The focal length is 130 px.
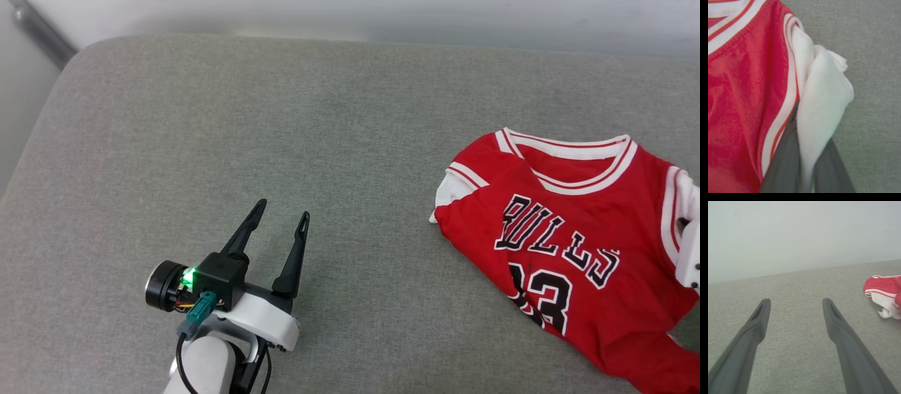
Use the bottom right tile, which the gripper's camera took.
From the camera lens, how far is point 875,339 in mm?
199

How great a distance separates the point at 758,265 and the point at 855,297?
427mm

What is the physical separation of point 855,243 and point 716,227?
0.562 metres

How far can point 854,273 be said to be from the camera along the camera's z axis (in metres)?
0.381

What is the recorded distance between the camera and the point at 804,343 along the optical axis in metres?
0.197

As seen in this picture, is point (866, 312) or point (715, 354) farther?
point (866, 312)

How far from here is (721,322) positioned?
0.769 feet

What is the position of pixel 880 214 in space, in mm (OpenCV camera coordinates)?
(323, -353, 543)

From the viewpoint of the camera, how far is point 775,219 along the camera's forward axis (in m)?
0.468

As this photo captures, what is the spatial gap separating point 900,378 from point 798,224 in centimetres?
52.7

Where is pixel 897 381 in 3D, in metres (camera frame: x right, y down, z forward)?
(0.112, 0.101, 0.158)

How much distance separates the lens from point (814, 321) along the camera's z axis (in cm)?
22.8

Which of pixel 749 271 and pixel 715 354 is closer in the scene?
pixel 715 354

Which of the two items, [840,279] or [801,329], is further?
[840,279]

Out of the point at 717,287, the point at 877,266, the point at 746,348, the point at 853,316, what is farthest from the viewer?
the point at 877,266

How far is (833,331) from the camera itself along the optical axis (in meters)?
0.084

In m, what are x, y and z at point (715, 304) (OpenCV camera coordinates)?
(-0.193, 0.015, 0.279)

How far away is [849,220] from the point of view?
0.529 metres

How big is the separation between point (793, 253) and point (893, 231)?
480mm

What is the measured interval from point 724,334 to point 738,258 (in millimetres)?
400

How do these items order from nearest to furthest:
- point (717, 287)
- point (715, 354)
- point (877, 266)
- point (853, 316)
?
point (715, 354), point (853, 316), point (717, 287), point (877, 266)

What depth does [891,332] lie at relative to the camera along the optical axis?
0.686 feet
